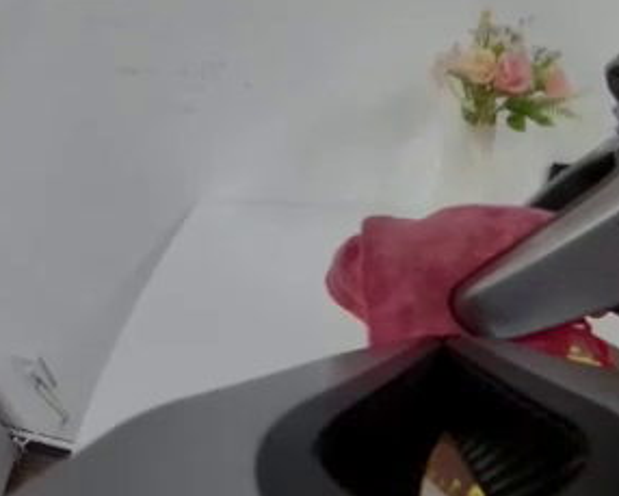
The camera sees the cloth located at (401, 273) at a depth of 0.115 m.
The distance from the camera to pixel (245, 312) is 0.303 m.
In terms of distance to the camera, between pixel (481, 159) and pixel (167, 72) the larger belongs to pixel (167, 72).
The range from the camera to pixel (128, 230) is 0.533 m.
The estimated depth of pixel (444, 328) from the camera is 0.110 m.
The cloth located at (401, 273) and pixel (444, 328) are 0.025 m apart.
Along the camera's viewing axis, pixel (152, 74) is 0.429 m out.
